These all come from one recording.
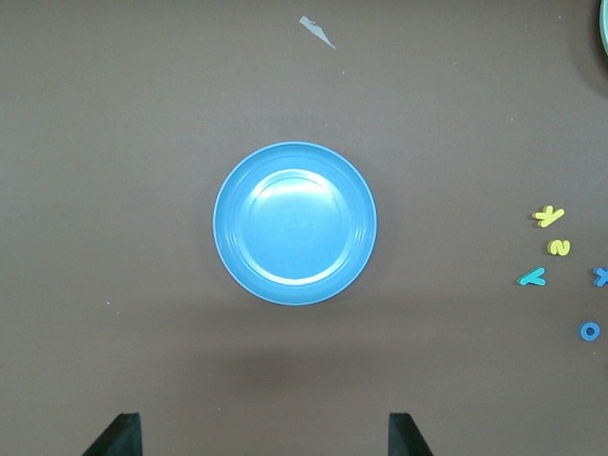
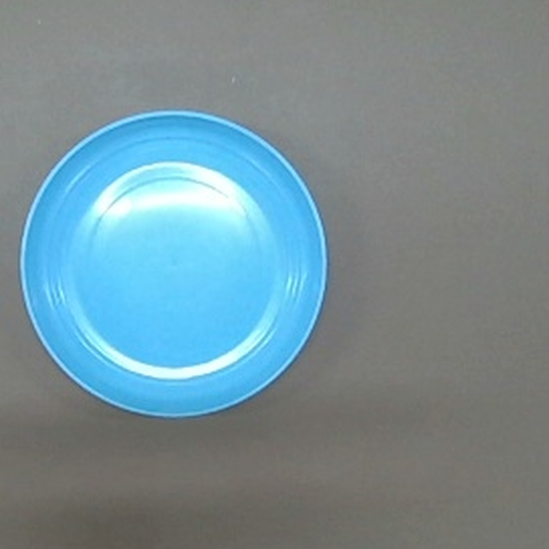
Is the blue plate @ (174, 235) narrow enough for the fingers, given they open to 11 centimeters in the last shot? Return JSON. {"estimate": false}
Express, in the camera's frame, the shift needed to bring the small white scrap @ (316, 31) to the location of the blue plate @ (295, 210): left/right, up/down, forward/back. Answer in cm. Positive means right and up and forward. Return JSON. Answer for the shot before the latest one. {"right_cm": -3, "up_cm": -21, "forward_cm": 2}
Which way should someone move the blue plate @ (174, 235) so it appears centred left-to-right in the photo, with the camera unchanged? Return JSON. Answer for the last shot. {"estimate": "right"}
